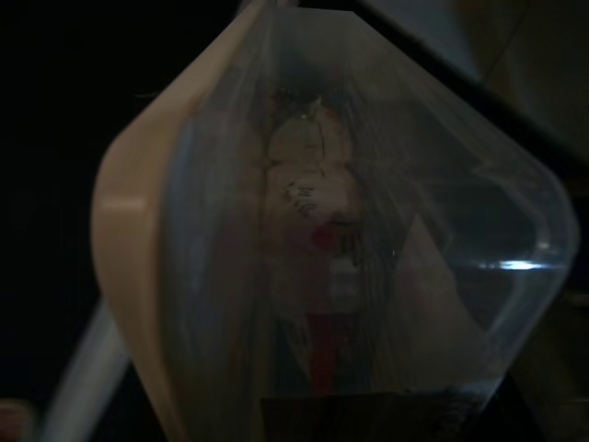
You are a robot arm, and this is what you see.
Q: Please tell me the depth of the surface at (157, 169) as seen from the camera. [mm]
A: Depth: 77 mm.
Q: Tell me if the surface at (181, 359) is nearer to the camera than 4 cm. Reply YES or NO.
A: NO
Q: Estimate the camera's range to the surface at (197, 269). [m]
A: About 0.10 m.
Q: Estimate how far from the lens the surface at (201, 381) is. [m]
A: The camera is 0.11 m from the surface at (201, 381).
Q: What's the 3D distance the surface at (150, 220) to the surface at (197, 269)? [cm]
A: Looks like 3 cm.
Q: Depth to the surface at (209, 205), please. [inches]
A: The depth is 4 in.
